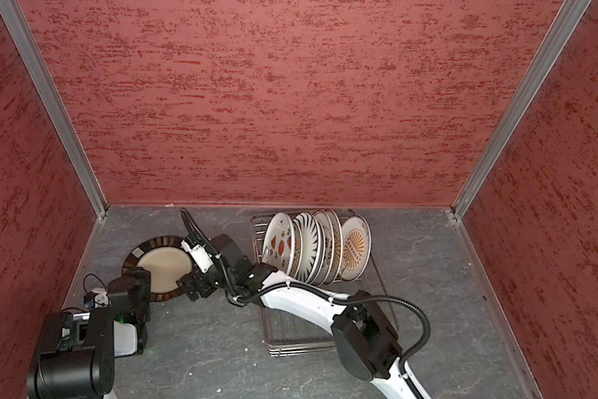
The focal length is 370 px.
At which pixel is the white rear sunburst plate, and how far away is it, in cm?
(356, 241), 101.1 cm
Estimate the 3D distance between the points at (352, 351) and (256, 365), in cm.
37.2
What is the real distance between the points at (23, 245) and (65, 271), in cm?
19.4
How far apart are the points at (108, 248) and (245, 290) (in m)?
0.594
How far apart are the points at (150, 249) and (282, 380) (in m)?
0.538
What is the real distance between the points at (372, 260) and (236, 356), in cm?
42.4
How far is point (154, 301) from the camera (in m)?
0.994
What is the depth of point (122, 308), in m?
0.767
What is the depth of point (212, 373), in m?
0.890
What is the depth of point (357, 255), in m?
1.002
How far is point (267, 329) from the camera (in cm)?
94.4
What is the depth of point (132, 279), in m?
0.801
